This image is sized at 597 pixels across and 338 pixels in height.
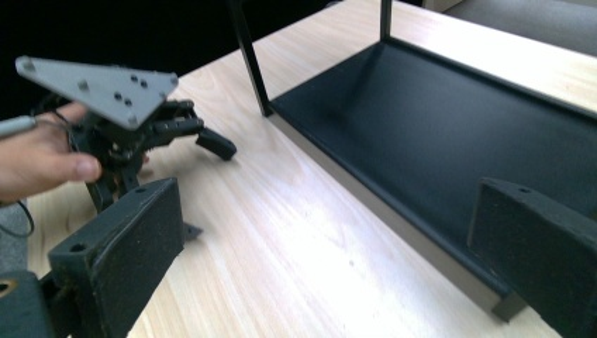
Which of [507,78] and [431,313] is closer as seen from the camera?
[431,313]

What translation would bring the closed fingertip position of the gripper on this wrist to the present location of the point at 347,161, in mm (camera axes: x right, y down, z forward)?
(36, -13, 168)

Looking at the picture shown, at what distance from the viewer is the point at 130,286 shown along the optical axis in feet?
0.222

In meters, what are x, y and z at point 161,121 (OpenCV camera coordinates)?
(-0.126, -0.043, 0.281)

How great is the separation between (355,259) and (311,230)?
0.045m

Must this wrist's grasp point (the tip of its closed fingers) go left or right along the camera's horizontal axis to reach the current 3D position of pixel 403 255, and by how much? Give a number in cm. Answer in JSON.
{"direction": "right", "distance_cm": 7.3}

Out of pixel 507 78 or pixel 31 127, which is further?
pixel 507 78

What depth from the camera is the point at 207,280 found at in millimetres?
246

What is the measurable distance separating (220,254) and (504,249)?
22.3 cm

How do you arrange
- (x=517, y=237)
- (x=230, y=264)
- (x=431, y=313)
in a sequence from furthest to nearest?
(x=230, y=264) > (x=431, y=313) > (x=517, y=237)

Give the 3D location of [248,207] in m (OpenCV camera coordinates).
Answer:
(-0.047, 0.037, 0.291)

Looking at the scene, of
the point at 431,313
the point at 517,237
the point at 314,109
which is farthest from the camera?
the point at 314,109

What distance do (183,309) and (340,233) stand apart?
0.447 feet

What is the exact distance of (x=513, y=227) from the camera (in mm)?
79

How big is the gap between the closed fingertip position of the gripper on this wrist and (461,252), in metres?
0.151

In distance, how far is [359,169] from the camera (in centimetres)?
27.2

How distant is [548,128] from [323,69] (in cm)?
26.1

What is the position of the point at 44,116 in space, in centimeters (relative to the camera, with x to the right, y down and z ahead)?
(-20.6, -4.3, 24.7)

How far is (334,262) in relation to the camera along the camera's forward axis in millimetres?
242

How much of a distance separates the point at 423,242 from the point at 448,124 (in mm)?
122

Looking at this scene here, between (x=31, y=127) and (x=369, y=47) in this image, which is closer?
(x=31, y=127)

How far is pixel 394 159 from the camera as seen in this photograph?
0.273 m

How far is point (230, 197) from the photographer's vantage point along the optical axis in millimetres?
303

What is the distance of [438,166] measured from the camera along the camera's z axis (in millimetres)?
260

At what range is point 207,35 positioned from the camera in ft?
4.210

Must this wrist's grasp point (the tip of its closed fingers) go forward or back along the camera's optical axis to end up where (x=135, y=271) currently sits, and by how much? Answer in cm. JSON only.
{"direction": "back", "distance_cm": 4.3}

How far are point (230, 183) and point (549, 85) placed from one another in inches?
13.89
